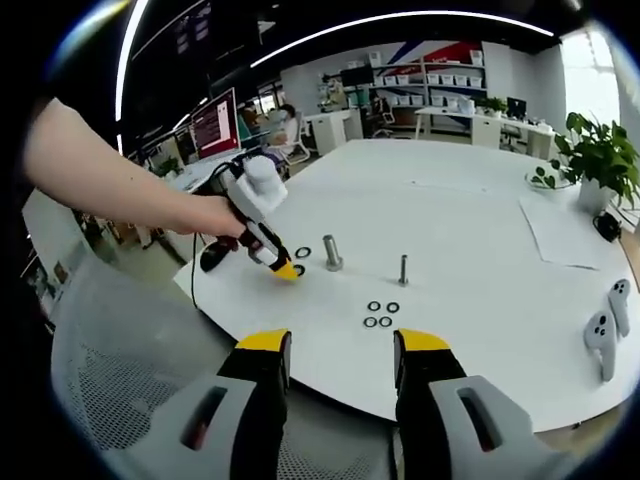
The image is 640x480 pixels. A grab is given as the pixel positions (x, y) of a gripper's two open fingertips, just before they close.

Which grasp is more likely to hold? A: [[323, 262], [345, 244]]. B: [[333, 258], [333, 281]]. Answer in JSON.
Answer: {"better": "A", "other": "misses"}

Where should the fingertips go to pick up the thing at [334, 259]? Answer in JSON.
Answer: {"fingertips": [[320, 261], [341, 242]]}

